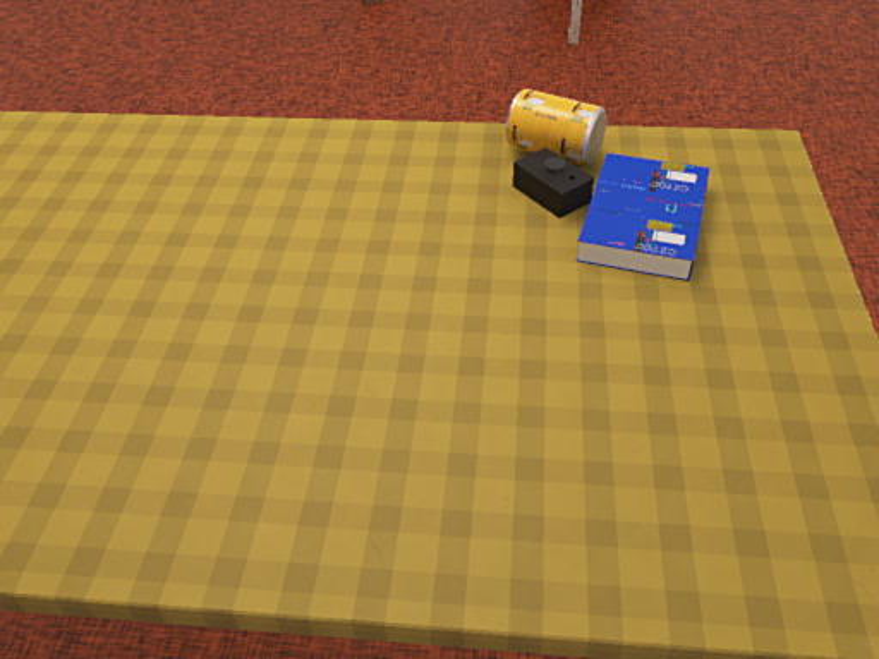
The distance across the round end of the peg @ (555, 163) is 26 mm.
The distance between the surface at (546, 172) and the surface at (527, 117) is 90 mm.
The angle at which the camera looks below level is 44 deg.
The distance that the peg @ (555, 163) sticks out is 7 mm.
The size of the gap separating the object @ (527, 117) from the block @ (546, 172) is 8 mm.
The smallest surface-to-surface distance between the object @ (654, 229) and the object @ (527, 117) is 20 mm.
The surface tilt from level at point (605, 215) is 0 deg.
